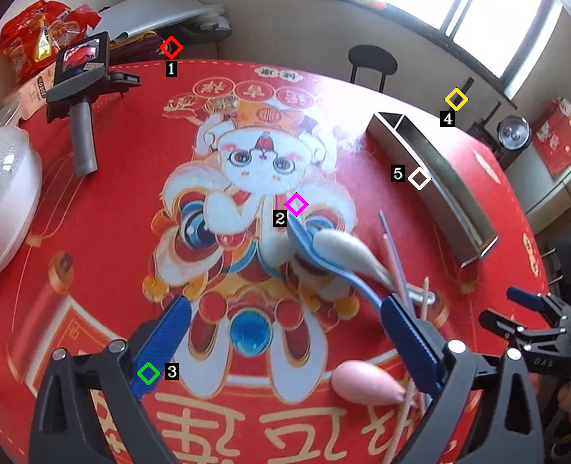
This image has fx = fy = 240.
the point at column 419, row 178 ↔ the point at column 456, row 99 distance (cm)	138.6
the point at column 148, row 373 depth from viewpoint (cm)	6.4
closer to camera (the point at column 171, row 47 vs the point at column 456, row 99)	point at column 171, row 47
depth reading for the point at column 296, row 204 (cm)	25.9
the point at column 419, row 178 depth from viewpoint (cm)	30.0
